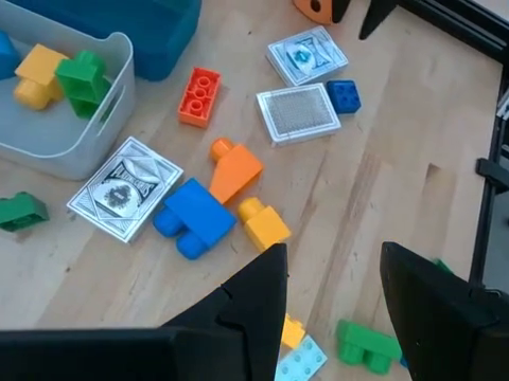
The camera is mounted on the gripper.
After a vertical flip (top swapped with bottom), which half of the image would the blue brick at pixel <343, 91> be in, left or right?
right

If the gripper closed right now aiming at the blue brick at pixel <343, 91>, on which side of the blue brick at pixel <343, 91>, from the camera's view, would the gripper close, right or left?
left

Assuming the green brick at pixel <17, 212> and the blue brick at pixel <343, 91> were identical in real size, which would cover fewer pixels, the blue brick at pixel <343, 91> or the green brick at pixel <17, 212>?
the blue brick

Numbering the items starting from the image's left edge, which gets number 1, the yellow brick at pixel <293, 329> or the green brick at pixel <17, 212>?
the green brick

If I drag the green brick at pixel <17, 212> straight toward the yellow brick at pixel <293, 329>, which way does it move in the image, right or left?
right

